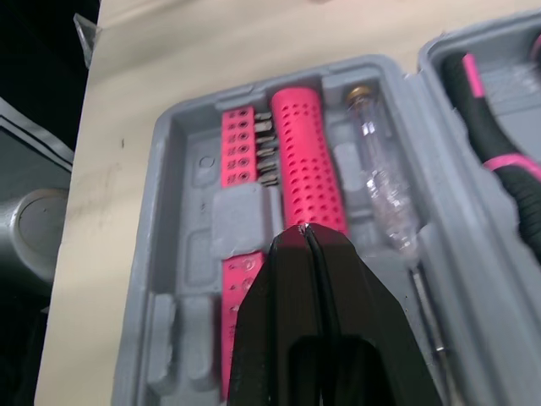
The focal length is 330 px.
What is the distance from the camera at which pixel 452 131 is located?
5.07 inches

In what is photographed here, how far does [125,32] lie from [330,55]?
18.4cm

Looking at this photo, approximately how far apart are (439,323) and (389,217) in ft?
0.124

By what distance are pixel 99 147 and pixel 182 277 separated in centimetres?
11.9

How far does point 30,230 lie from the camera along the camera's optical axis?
248 millimetres

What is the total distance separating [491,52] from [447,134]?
0.182 ft

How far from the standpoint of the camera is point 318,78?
0.159 m

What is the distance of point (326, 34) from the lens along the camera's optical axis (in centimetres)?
20.5

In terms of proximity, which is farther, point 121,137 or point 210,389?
point 121,137

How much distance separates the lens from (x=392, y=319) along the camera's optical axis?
6.2 centimetres

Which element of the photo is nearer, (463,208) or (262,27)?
(463,208)

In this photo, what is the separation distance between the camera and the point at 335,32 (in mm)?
204

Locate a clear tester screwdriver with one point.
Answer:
[381,181]

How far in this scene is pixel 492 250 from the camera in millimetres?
103

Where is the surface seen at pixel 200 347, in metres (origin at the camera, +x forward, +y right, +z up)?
(0.114, -0.025, -0.049)

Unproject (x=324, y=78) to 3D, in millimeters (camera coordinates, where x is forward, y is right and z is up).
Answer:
(157, 24, 60)

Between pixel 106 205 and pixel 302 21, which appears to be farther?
pixel 302 21

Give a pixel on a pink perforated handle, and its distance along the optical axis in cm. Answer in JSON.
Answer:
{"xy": [309, 169], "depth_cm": 13.2}

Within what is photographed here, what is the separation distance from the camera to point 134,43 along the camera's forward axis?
0.261 meters
